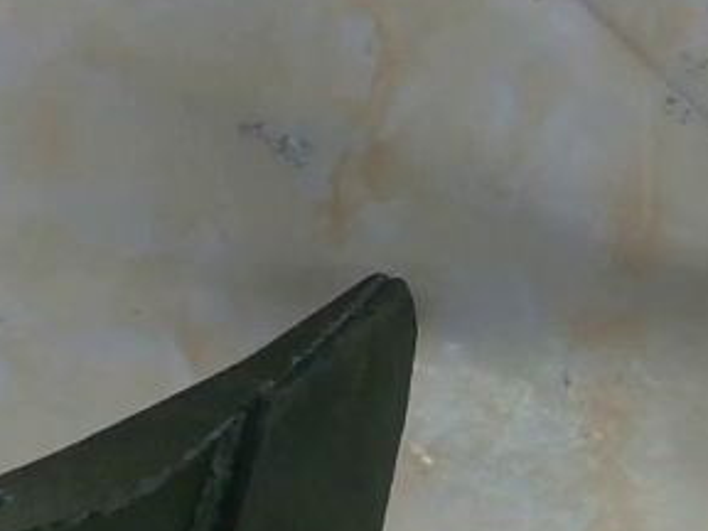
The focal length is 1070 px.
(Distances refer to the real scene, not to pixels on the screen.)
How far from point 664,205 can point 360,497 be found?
5.8cm

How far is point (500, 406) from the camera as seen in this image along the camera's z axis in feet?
0.535

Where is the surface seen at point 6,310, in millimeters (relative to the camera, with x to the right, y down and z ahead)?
(-47, 6, 168)

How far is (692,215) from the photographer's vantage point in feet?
0.482

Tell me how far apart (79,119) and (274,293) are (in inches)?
1.37

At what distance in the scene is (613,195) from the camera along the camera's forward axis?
5.80 inches

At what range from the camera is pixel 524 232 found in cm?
15.2

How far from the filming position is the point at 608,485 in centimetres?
16.6

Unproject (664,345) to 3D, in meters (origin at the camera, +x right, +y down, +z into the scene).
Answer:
(0.046, 0.012, 0.155)

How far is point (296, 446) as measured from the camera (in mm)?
107

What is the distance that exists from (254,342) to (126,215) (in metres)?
0.025

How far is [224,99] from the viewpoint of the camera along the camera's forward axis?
0.151m

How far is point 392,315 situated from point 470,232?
0.018 meters

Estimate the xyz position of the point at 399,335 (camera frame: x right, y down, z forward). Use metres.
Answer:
(0.007, 0.009, 0.146)

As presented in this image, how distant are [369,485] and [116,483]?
0.169 ft

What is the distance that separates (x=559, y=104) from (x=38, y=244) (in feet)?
0.245

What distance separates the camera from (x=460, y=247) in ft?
0.505

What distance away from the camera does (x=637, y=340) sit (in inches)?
6.12
